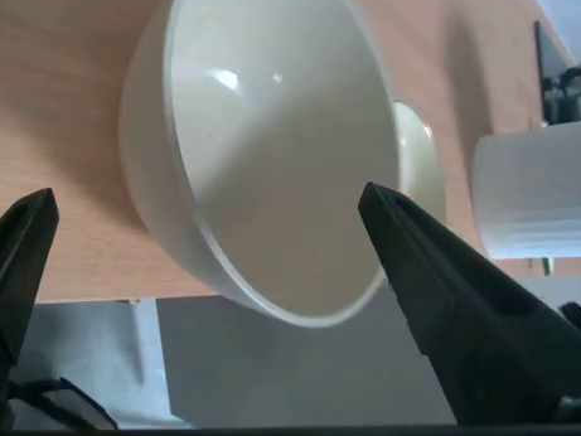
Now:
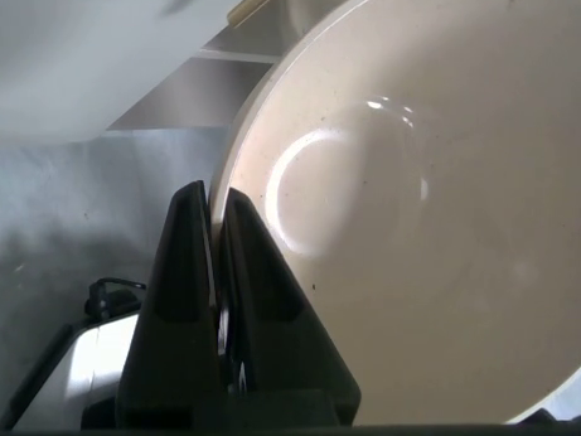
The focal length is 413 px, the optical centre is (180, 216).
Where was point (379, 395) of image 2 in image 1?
out of view
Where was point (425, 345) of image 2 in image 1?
out of view
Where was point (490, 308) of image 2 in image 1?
out of view
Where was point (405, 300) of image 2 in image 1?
out of view
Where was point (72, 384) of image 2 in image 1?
out of view
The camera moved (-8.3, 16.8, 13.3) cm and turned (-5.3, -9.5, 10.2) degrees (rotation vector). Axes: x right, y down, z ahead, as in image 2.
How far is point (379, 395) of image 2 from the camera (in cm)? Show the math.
In image 1: out of view, so can't triangulate
Estimated depth ≈ 15.1 cm
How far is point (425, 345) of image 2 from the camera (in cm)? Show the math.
In image 1: out of view, so can't triangulate
Estimated depth ≈ 16.0 cm
